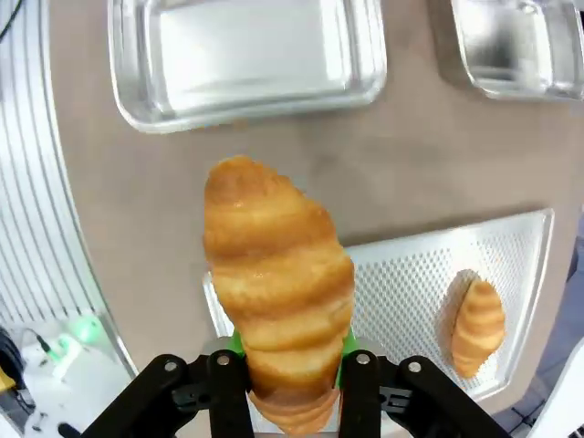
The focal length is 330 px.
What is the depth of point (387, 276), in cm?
32.0
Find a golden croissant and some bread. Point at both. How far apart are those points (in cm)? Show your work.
Golden croissant: at (280, 265), depth ≈ 10.0 cm
Bread: at (479, 328), depth ≈ 31.4 cm
Difference in the image plane ≈ 23.4 cm
Depth difference = 31.4 − 10.0 = 21.4 cm
Total distance = √(difference in the image plane² + depth difference²) = √(23.4² + 21.4²) = 31.7 cm
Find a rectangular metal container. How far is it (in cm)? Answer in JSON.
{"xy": [507, 49], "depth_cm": 25.3}
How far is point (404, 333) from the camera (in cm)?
35.0
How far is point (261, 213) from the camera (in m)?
0.101
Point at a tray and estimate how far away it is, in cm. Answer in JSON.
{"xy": [195, 63], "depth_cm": 23.3}
